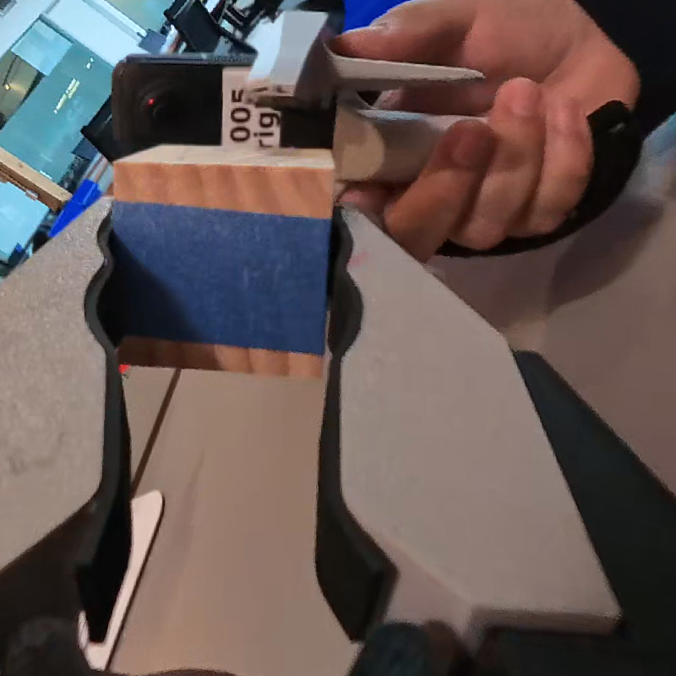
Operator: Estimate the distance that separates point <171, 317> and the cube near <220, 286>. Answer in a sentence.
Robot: The vector from point <171, 317> to the cube near <220, 286> has a length of 1.1 cm.
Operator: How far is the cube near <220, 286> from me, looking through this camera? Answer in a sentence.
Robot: The distance from the camera to the cube near <220, 286> is 11.8 cm.
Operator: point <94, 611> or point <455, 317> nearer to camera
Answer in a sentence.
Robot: Of point <94, 611> and point <455, 317>, the camera is closer to point <455, 317>.
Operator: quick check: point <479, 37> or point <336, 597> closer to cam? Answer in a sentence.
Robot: Depth-wise, of point <479, 37> and point <336, 597>, the nearer is point <336, 597>.
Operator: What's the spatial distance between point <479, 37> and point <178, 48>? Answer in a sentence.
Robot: The direct distance between point <479, 37> and point <178, 48> works out to 422.6 cm.
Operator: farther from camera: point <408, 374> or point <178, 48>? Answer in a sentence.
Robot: Out of point <408, 374> and point <178, 48>, the one further from the camera is point <178, 48>.
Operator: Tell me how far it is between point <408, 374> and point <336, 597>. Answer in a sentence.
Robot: Going straight from point <408, 374> to point <336, 597> covers 2.9 cm.
